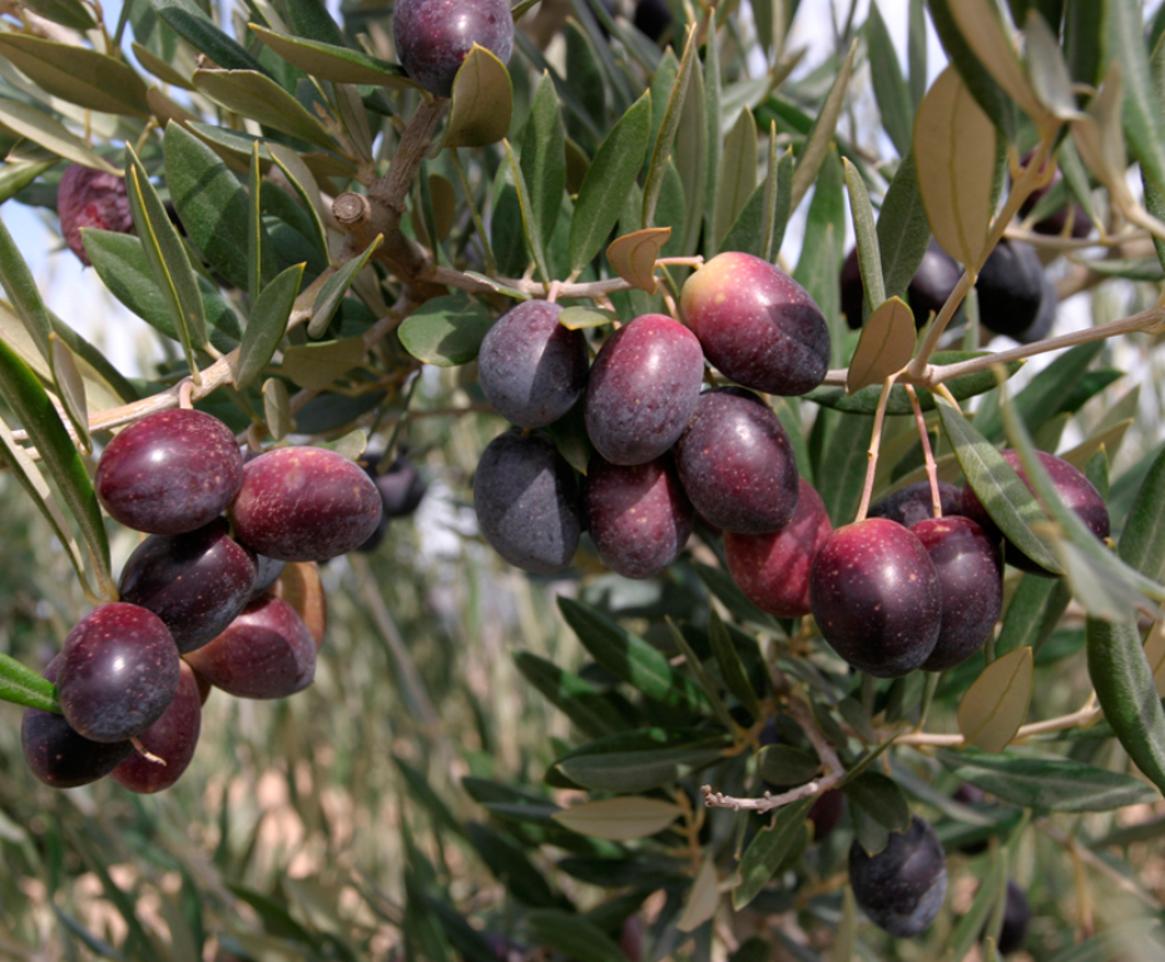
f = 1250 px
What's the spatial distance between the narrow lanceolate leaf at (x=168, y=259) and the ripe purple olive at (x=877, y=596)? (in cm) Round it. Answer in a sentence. Taking depth into account, the narrow lanceolate leaf at (x=168, y=259) and the ripe purple olive at (x=877, y=596) are 12cm apart.
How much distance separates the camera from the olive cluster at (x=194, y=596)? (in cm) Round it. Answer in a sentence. From where the picture was taken, the olive cluster at (x=194, y=596) is about 18cm away.
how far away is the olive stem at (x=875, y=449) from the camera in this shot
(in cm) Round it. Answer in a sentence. The camera is separated from the olive stem at (x=875, y=449) by 20cm.
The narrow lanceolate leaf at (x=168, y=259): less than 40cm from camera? yes
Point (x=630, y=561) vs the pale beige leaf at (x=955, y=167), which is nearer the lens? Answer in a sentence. Of point (x=630, y=561) and the pale beige leaf at (x=955, y=167), the camera is closer to the pale beige leaf at (x=955, y=167).
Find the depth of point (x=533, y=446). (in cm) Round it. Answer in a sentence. The distance from the camera to point (x=533, y=446) is 21cm.
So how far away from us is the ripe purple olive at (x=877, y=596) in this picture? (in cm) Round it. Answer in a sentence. The depth of the ripe purple olive at (x=877, y=596) is 18cm.
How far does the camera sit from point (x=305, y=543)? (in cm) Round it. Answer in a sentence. The z-distance from the camera to point (x=305, y=543) is 19cm.
